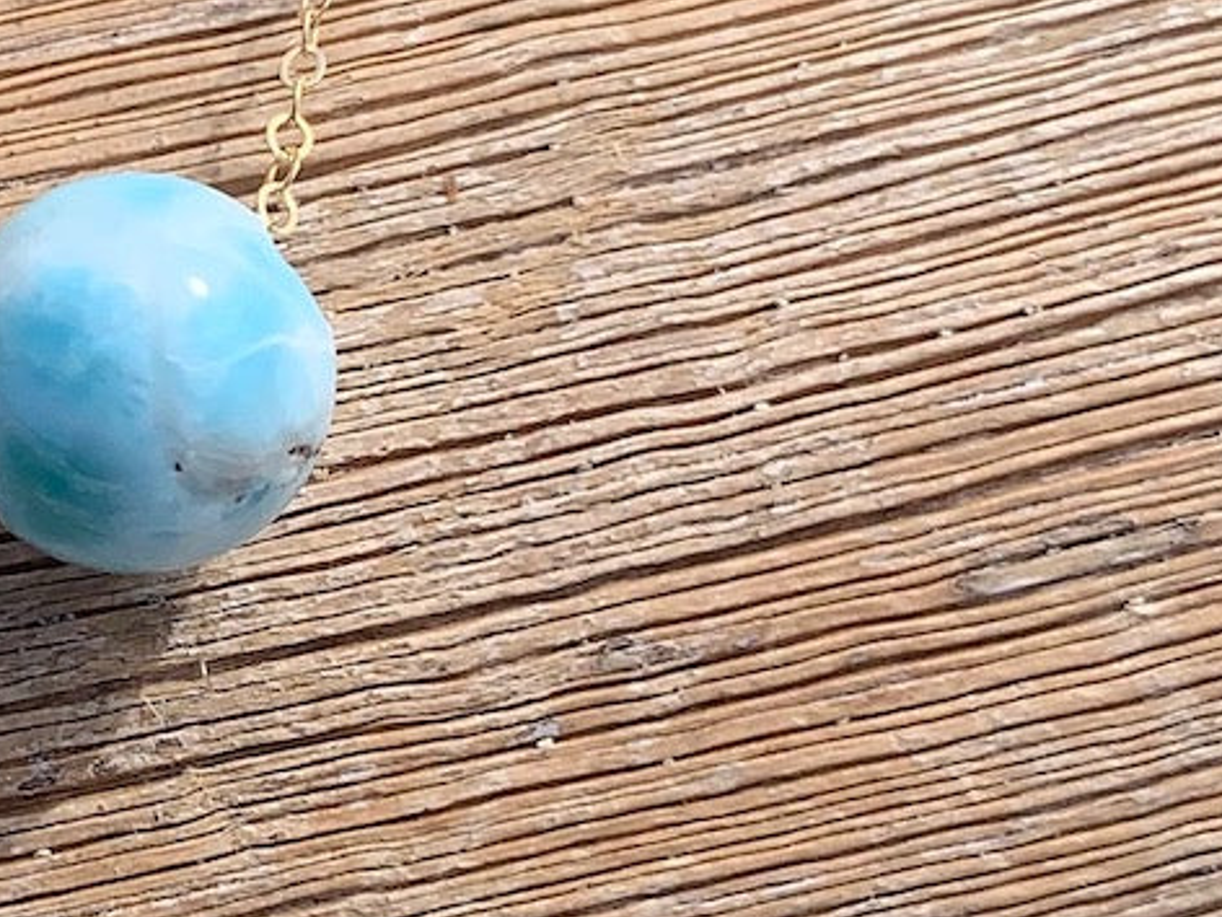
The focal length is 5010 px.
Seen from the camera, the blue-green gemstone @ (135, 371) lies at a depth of 14.1 centimeters.
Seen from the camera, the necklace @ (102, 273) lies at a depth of 14.4 centimeters.
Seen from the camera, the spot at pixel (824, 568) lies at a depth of 15.0 centimeters.
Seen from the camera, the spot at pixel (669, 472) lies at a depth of 15.0 centimeters.
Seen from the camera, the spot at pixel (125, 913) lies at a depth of 14.7 centimeters.
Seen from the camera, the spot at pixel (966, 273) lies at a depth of 15.2 centimeters.
